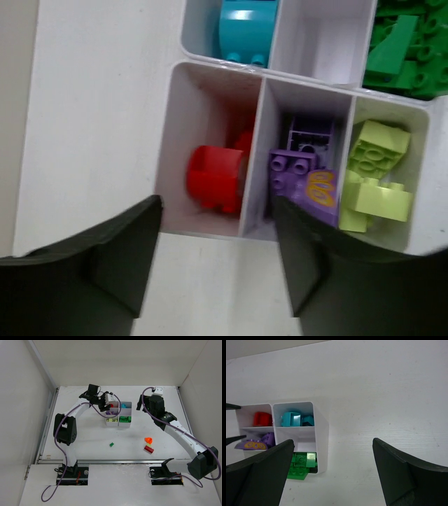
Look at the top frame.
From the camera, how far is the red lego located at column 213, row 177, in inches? 7.0 in
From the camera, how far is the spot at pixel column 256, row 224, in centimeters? 18.5 cm
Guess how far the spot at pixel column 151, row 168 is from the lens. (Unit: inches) 11.9 in
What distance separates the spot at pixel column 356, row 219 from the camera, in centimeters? 20.1 cm
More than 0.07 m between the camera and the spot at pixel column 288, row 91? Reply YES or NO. YES
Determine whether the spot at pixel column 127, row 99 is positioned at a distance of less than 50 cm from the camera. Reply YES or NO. YES
